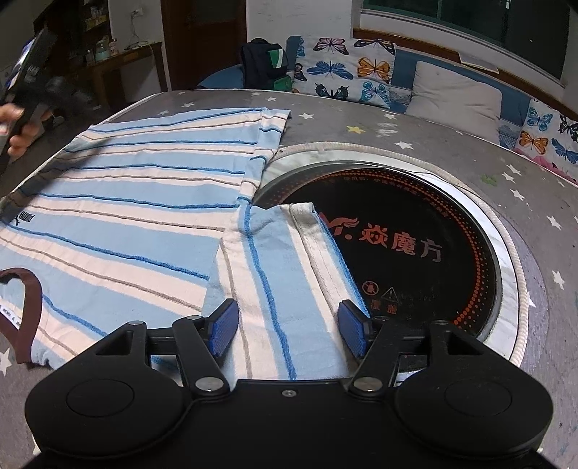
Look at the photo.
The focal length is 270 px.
From where this photo was taken, how far away is the spot at x=371, y=152 in cm? Answer: 31.4
What's the depth to the spot at x=488, y=285 in cm? Answer: 17.9
For this image, determine the depth of the spot at x=389, y=125. Measure in cm. Answer: 37.9
Estimate how far from the lens the spot at x=409, y=23 is. Measure in cm. Answer: 153.5
Who's farther from the camera here, the spot at x=330, y=33 or the spot at x=344, y=243? Answer: spot at x=330, y=33
The spot at x=198, y=310: more than 40 cm from the lens or not? Answer: no
